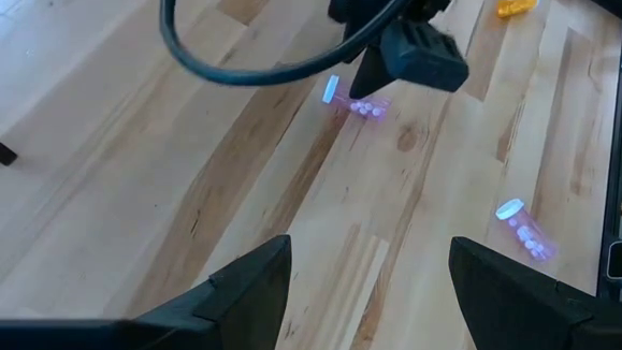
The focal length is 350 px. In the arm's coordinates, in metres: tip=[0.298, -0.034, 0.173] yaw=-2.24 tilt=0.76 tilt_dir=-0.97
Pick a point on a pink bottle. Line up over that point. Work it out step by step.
Pink bottle: at (511, 213)
Where the gripper would land: (295, 298)
Offset right in the picture ≈ 0.209 m
Offset up in the picture ≈ 0.085 m
Picture right, in the arm's axes = (cos(yaw), sin(yaw)) = (cos(-2.24), sin(-2.24)) = (-0.620, -0.784)
Picture up, in the arm's axes = (-sin(yaw), cos(yaw)) = (0.784, -0.620)
Move = offset right · picture right + offset up · picture up = 0.209 · (-0.620, -0.784) + 0.085 · (0.784, -0.620) = (-0.063, -0.217) m
New position = tip + move = (0.298, -0.034) + (-0.063, -0.217) = (0.235, -0.251) m
Distance to move = √((-0.063)² + (-0.217)²) = 0.226 m
Lined up to begin with (within 0.02 m)? 0.226 ≥ 0.02, so no
